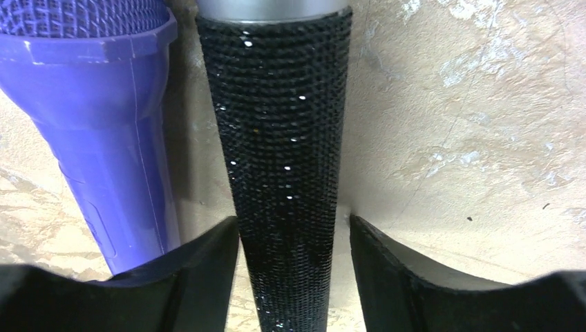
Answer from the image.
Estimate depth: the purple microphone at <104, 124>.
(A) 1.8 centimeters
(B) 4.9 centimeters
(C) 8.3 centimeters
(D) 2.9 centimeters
C
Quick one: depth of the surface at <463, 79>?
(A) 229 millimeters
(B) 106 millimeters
B
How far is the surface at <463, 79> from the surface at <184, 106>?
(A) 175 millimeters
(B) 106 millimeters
B
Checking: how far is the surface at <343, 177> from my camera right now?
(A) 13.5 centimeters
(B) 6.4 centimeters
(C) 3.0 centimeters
A
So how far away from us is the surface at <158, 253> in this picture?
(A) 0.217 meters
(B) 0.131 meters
B
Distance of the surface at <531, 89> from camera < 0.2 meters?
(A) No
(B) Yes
B
